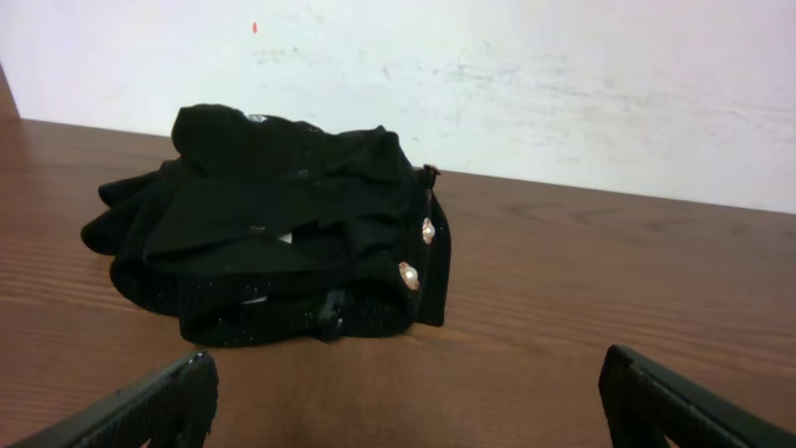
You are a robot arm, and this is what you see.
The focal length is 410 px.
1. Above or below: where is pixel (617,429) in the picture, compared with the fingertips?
below
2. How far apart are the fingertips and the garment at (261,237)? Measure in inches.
9.0 inches
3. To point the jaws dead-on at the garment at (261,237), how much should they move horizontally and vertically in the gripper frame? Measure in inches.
left 4.1 inches, down 2.7 inches
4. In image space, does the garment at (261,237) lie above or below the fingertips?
above
